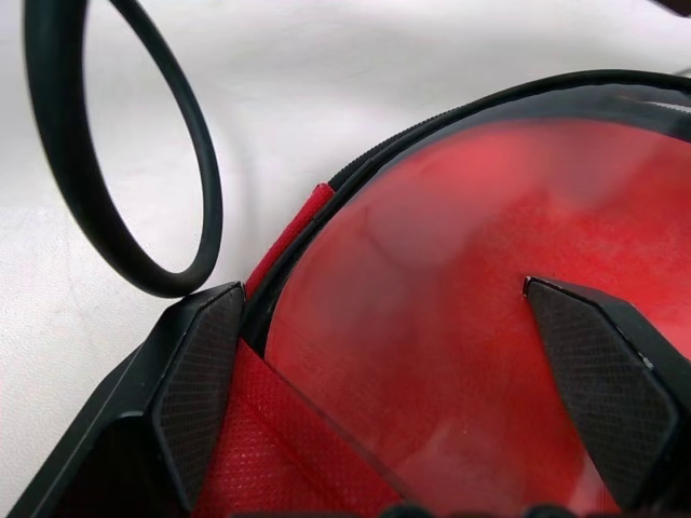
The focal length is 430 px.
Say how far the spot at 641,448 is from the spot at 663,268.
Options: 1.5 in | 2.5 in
2.5 in
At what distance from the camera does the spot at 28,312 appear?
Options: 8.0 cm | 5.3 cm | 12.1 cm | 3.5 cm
12.1 cm
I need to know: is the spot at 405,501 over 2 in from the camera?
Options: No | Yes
Yes
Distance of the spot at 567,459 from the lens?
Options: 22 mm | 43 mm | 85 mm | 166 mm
85 mm
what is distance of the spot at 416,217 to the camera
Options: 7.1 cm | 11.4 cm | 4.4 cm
11.4 cm
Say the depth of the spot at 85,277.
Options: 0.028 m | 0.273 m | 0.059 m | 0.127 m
0.127 m
